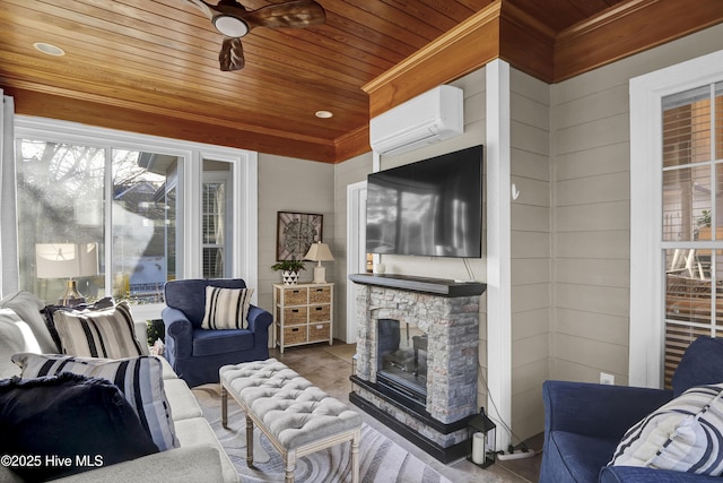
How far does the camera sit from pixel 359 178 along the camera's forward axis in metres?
4.64

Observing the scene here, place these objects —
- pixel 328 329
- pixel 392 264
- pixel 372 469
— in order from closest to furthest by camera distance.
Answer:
pixel 372 469
pixel 392 264
pixel 328 329

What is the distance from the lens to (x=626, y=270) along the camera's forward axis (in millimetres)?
2248

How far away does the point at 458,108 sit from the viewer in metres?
2.52

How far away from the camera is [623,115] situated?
2266 mm

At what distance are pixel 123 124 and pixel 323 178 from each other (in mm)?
2298

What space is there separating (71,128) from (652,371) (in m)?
4.97

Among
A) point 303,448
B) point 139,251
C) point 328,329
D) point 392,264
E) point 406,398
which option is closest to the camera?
point 303,448

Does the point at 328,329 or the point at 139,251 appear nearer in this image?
the point at 139,251

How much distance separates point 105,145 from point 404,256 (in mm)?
3198

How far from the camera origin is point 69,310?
2.33m

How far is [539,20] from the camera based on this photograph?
241 centimetres

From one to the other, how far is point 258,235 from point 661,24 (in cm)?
399

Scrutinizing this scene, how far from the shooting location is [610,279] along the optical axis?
7.61ft

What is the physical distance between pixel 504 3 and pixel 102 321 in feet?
10.1

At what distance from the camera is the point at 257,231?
4.53 metres

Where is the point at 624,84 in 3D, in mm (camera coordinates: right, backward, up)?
(1578, -2266, 943)

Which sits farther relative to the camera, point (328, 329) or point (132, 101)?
point (328, 329)

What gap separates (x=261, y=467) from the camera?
7.07ft

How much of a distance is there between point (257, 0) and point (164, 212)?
8.88 ft

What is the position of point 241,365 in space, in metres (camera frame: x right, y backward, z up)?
(-0.78, -2.44, -0.81)

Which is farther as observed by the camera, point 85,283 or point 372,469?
point 85,283

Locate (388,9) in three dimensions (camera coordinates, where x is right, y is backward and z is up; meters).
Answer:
(0.16, -2.25, 1.38)
